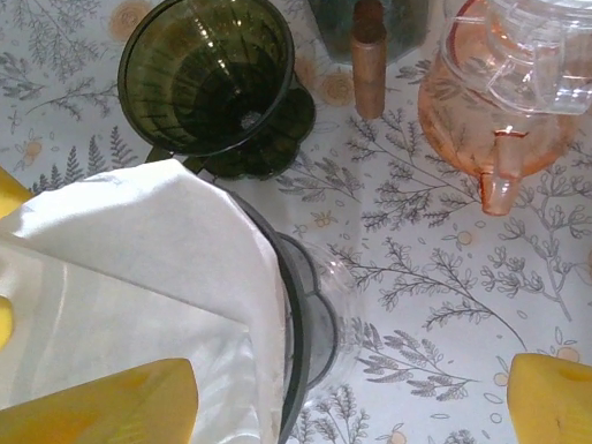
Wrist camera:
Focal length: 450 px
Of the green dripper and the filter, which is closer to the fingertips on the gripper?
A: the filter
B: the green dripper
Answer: A
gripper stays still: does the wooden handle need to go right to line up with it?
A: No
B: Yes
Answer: A
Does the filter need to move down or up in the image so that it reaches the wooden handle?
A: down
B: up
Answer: B
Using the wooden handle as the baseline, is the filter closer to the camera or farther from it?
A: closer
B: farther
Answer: A
